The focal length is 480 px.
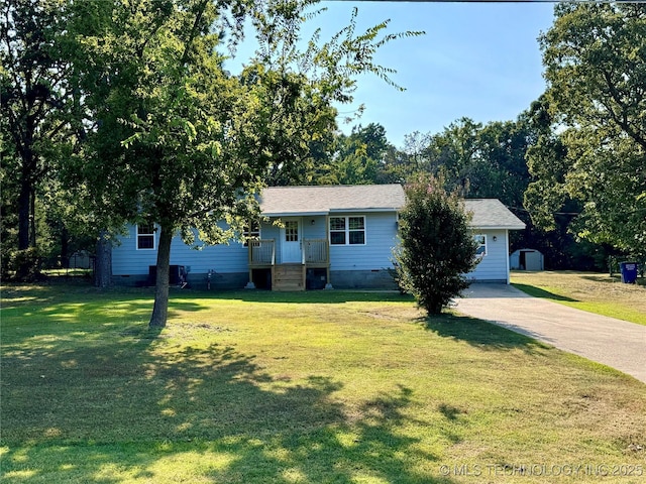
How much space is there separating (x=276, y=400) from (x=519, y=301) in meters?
12.3

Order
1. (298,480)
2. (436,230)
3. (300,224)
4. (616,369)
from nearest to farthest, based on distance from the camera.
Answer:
(298,480), (616,369), (436,230), (300,224)

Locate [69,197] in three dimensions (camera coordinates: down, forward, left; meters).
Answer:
(-0.84, 8.87, 4.74)

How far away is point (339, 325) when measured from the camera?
10234mm

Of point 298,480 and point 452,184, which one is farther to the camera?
point 452,184

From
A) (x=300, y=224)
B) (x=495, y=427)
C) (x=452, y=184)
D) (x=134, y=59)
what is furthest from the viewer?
(x=452, y=184)

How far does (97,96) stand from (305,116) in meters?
3.50

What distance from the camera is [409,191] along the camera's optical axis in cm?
1152

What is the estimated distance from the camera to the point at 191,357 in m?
7.41

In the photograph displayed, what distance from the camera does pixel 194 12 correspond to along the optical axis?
880 cm

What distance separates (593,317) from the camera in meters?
12.0

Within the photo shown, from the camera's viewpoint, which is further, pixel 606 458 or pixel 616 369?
pixel 616 369

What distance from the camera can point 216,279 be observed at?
20859 mm

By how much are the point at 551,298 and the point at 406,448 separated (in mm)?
14694

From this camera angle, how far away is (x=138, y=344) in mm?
8188

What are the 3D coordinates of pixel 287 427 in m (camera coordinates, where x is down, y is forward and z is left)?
(1.73, 4.43, 0.33)

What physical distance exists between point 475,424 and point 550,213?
32310 mm

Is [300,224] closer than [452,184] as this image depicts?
Yes

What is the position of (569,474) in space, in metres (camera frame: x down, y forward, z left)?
(1.75, 3.57, -1.85)

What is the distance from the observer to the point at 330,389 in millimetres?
5605

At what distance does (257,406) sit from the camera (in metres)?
5.00

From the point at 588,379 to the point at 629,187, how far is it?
17.8 meters

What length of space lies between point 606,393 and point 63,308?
13.2 m
